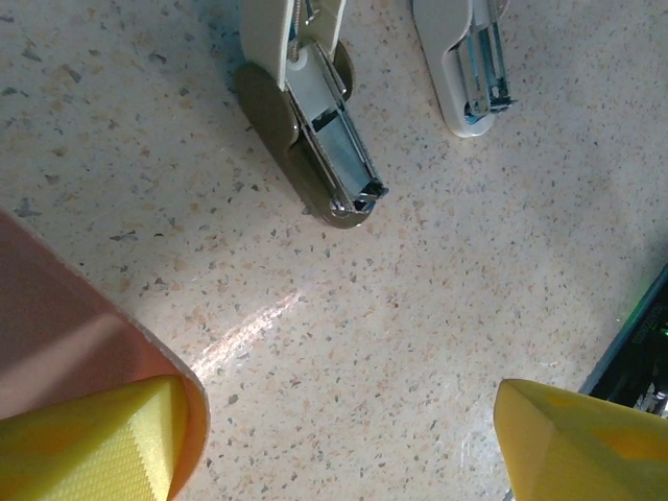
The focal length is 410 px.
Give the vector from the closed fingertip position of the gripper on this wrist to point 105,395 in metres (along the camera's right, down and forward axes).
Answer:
(-0.046, -0.006, -0.015)

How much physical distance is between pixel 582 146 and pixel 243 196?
0.704 feet

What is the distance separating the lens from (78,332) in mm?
107

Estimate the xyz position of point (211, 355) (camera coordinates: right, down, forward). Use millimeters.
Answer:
(-41, 35, 134)

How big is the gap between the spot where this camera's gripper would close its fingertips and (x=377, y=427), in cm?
10.1

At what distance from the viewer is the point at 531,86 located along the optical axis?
0.678 ft

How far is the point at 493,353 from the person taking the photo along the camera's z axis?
8.71 inches

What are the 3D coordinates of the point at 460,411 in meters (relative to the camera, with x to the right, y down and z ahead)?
(0.067, 0.085, 0.213)

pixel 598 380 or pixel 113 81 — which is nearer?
pixel 113 81

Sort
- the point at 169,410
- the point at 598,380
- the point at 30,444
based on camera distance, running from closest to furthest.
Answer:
the point at 30,444
the point at 169,410
the point at 598,380

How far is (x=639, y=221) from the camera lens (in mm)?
300

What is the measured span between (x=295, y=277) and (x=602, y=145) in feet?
0.74

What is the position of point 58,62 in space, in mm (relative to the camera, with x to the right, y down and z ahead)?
(-69, -47, 101)

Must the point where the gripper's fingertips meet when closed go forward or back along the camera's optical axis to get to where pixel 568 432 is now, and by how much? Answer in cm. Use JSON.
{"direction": "back", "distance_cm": 2.8}

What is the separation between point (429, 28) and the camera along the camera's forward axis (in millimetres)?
156

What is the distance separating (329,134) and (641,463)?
105mm

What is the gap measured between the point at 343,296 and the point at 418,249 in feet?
0.14

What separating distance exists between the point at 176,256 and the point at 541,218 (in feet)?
0.64

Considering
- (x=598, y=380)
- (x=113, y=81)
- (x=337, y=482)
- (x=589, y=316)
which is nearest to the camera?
(x=113, y=81)

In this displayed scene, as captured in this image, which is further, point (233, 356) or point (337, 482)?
point (337, 482)

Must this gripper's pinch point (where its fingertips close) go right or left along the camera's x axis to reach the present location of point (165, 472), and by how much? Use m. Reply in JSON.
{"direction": "left", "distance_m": 0.036}

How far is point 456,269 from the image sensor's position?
0.639 ft

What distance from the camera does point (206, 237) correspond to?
5.03 inches

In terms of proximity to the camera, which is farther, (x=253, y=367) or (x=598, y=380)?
(x=598, y=380)

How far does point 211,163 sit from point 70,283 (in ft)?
0.17

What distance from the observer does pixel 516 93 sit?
7.91 inches

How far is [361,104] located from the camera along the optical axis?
0.500 feet
